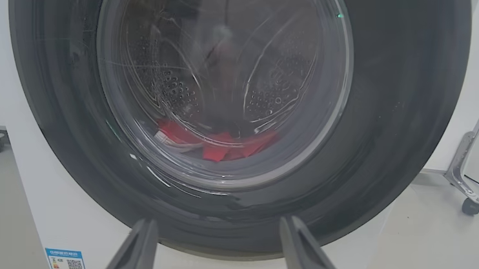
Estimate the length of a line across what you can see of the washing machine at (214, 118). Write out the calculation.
True span ~ 49.3 cm
Edge pixels: (6, 118), (449, 118)
Span in pixels = 449 - 6 = 443 px
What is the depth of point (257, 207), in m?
0.392
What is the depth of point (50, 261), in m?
0.530
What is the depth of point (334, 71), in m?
0.365
